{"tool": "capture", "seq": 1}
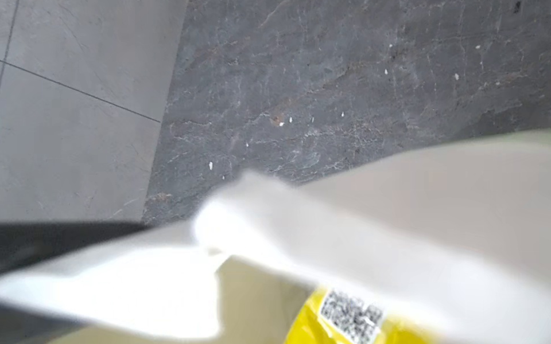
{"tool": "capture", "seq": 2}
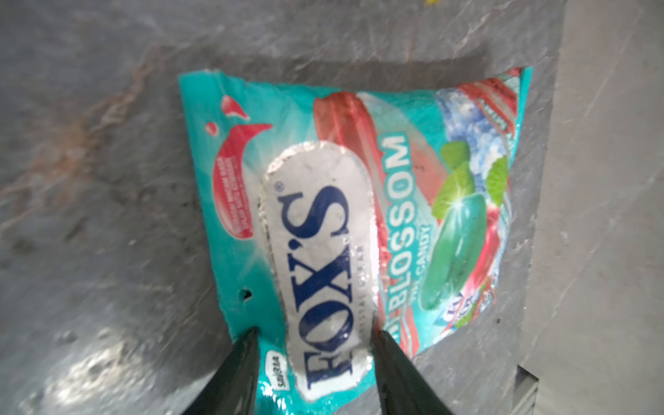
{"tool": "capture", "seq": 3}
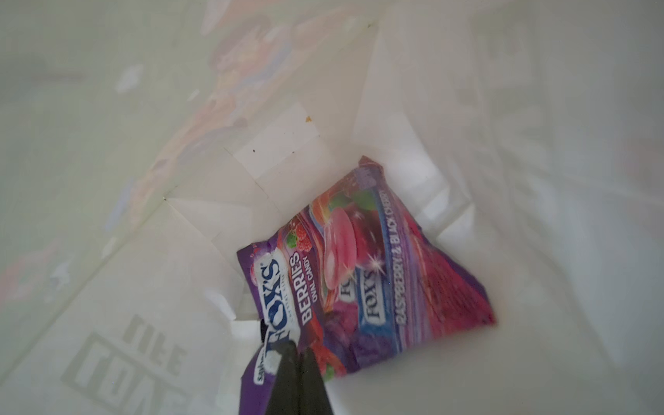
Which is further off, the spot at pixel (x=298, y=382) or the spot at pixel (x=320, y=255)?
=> spot at pixel (x=320, y=255)
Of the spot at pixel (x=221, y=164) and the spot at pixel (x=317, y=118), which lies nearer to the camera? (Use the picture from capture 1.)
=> spot at pixel (x=317, y=118)
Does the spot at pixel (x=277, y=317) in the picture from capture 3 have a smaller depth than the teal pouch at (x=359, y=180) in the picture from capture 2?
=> no
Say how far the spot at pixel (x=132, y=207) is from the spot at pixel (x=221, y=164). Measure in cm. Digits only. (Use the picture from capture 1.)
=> 26.7
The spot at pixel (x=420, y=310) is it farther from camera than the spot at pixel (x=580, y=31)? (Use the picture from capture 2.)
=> no
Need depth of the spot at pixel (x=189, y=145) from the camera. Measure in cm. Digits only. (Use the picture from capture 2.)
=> 7.2
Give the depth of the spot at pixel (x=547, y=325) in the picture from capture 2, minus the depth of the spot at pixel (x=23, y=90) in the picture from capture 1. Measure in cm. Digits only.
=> -34.1
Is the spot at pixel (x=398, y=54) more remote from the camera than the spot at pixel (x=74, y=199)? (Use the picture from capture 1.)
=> no
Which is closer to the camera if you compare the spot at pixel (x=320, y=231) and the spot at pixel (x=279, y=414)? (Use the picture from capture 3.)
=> spot at pixel (x=279, y=414)
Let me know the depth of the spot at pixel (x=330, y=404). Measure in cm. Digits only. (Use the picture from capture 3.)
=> 6.5
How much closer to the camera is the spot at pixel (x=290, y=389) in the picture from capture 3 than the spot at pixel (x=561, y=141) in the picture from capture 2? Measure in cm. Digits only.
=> 14.7
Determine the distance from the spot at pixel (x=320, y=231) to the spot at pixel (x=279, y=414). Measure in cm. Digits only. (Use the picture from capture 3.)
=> 12.8
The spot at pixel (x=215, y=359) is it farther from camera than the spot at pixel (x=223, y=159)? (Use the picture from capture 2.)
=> yes
